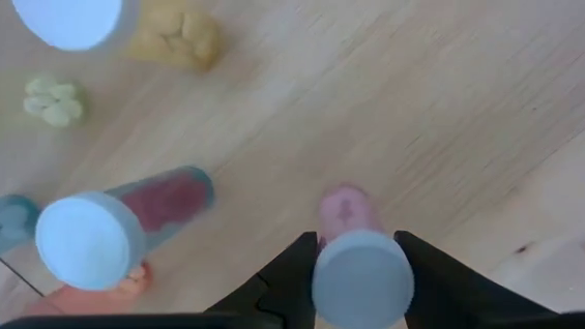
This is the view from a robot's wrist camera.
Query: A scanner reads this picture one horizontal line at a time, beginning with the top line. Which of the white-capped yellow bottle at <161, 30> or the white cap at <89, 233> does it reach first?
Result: The white-capped yellow bottle
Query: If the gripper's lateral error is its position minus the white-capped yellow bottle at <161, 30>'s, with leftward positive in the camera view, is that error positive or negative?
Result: Negative
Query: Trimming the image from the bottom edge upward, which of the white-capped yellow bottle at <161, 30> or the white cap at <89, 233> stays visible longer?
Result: The white-capped yellow bottle
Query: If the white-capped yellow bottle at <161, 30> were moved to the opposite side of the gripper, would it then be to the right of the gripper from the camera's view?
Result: Yes
